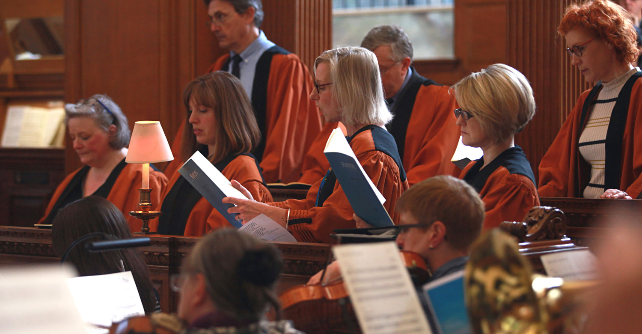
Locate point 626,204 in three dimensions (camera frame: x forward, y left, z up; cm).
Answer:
(523, -118, -14)

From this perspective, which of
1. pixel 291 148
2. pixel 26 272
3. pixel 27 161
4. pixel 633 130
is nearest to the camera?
pixel 26 272

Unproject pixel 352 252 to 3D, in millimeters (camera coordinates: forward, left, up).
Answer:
(2963, -68, -186)

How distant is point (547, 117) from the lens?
8633mm

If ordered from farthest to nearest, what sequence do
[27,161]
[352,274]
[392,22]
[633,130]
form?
[392,22]
[27,161]
[633,130]
[352,274]

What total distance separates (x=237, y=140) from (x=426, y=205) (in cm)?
311

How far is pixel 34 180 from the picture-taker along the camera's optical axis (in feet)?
42.5

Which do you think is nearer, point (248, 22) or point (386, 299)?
point (386, 299)

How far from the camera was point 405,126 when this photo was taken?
8.28 metres

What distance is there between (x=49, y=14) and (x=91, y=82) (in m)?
3.81

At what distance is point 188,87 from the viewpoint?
6852 mm

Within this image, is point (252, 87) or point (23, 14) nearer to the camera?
point (252, 87)

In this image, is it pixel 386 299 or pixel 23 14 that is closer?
pixel 386 299

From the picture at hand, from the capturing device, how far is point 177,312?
5.45 metres

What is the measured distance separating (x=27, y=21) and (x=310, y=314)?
11890 millimetres

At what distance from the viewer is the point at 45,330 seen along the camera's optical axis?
2.35 meters

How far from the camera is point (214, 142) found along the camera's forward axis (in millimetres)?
6801

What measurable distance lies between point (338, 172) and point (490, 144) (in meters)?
0.88

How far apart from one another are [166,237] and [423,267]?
204 cm

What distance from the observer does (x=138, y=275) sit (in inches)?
185

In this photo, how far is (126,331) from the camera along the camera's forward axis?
2803mm

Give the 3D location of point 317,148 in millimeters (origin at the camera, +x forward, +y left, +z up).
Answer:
(8453, 23, 113)

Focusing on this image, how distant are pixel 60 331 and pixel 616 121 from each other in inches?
180
